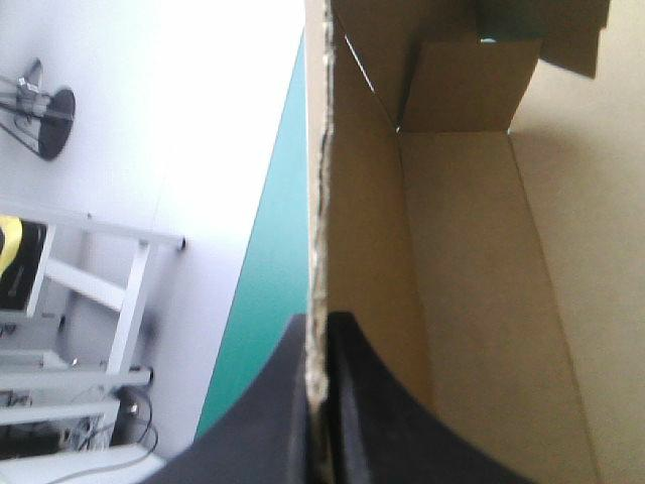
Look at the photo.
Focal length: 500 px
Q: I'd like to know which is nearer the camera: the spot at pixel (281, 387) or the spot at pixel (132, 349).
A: the spot at pixel (281, 387)
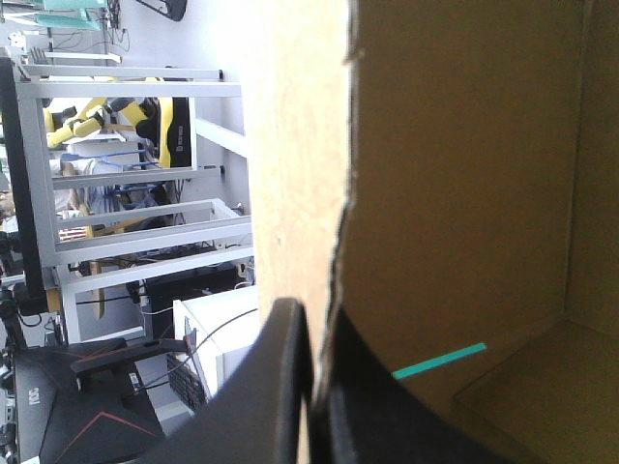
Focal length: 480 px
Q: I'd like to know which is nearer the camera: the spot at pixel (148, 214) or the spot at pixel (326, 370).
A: the spot at pixel (326, 370)
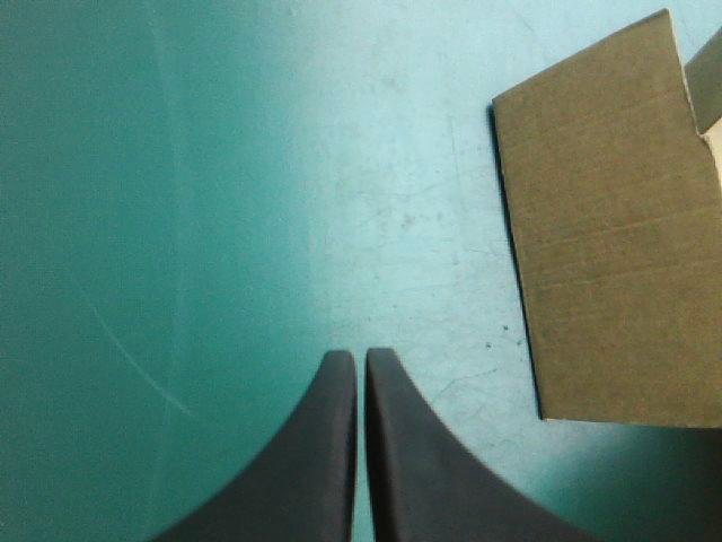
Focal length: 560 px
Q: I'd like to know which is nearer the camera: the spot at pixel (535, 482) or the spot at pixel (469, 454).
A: the spot at pixel (469, 454)
